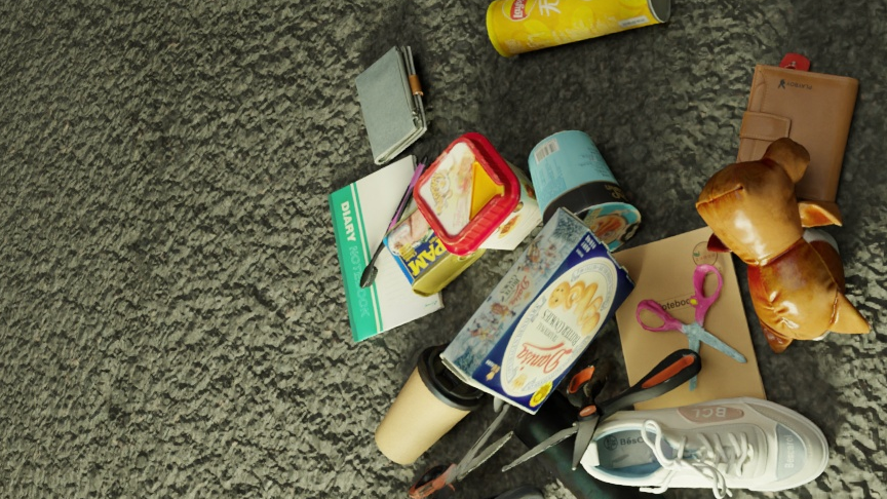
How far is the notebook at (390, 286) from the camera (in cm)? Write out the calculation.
Edge pixels: (368, 174), (399, 326)
True size ≈ 20.1 cm
Size in the image = √((399 − 368)² + (326 − 174)²) = 155 px
Focal length ≈ 940 px
Depth = focal length × true size ÷ size in the image = 940 × 20.1 ÷ 155 = 121.9 cm
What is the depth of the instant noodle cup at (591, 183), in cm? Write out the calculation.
Edge pixels: (542, 140), (615, 251)
True size ≈ 14.9 cm
Size in the image = √((615 − 542)² + (251 − 140)²) = 133 px
Depth = focal length × true size ÷ size in the image = 940 × 14.9 ÷ 133 = 105.3 cm
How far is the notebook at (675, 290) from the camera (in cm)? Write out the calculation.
Edge pixels: (661, 239), (700, 402)
True size ≈ 17.7 cm
Size in the image = √((700 − 661)² + (402 − 239)²) = 168 px
Depth = focal length × true size ÷ size in the image = 940 × 17.7 ÷ 168 = 99.0 cm
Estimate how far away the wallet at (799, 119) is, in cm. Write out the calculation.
Edge pixels: (824, 73), (800, 198)
True size ≈ 13.0 cm
Size in the image = √((824 − 800)² + (198 − 73)²) = 127 px
Depth = focal length × true size ÷ size in the image = 940 × 13.0 ÷ 127 = 96.2 cm
